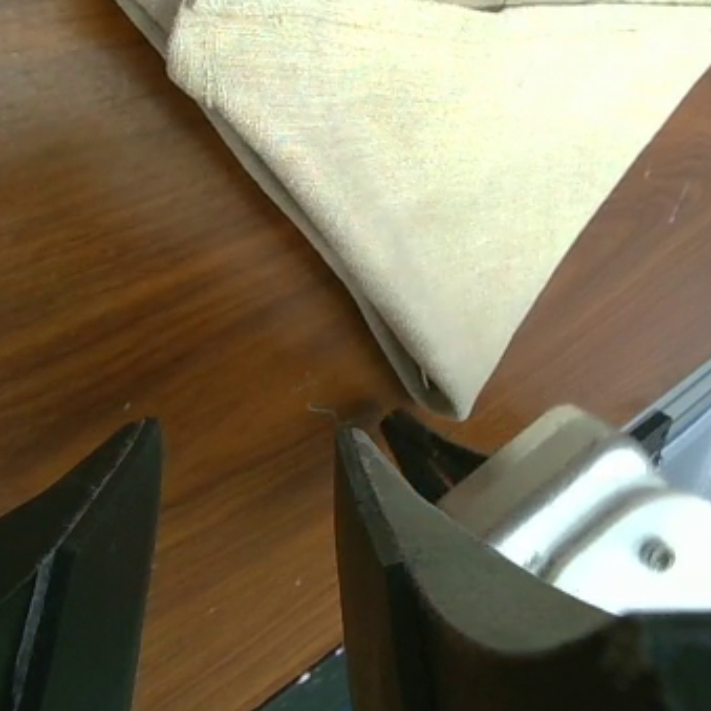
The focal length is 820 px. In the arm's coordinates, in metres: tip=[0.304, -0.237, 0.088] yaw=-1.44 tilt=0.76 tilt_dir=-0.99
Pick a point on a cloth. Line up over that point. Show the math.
Cloth: at (437, 9)
Going straight down, the gripper lands at: (48, 283)
Offset right in the image ≈ 0.127 m
Offset up in the image ≈ 0.050 m
Image right, in the arm's axes = (cos(yaw), sin(yaw)) = (cos(-1.44), sin(-1.44)) = (0.130, -0.991)
Image up, in the arm's axes = (-sin(yaw), cos(yaw)) = (0.991, 0.130)
Move = offset right · image right + offset up · image up = 0.127 · (0.130, -0.991) + 0.050 · (0.991, 0.130) = (0.066, -0.119) m
Target = tip + move = (0.304, -0.237) + (0.066, -0.119) = (0.370, -0.356) m
Length of the move = √(0.066² + (-0.119)²) = 0.136 m
Lined up before the move (within 0.02 m)? 0.136 ≥ 0.02, so no
